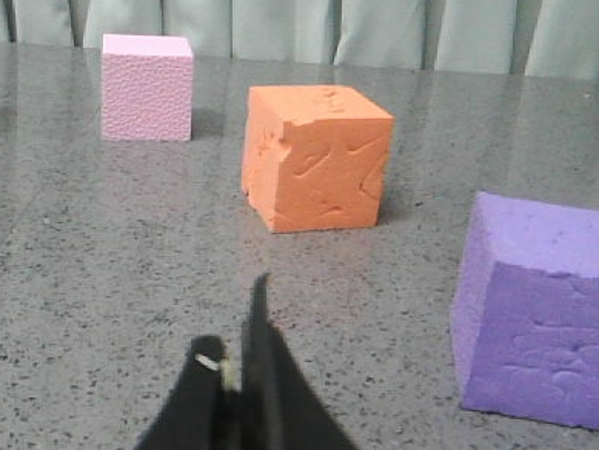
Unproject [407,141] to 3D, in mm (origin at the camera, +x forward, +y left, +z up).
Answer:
(552, -77, 60)

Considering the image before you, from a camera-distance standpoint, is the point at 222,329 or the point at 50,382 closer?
the point at 50,382

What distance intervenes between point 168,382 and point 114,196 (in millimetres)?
167

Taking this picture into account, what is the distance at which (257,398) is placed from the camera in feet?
0.307

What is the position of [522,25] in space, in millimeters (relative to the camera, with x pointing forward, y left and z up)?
(755, -215, 194)

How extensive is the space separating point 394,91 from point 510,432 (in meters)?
0.444

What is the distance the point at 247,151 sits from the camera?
0.426m

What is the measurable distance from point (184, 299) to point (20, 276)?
0.243 ft

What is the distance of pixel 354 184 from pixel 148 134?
0.562 ft

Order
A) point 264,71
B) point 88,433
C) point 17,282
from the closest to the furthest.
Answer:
point 88,433 → point 17,282 → point 264,71

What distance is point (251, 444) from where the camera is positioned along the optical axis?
0.306ft

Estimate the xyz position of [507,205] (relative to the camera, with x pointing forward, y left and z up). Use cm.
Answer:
(29.9, -7.8, 0.8)

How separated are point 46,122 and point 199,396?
1.519 feet

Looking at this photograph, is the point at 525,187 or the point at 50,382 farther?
the point at 525,187

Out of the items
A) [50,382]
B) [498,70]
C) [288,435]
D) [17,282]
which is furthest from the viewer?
[498,70]

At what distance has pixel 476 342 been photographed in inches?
10.59

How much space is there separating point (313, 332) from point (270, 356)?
211 mm

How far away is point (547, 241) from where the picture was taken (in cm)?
27.4

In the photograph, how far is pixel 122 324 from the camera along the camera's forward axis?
0.303m

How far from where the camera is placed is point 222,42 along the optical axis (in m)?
0.743

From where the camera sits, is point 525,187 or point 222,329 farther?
point 525,187

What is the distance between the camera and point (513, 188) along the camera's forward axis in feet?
1.590

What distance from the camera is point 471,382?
0.903 ft
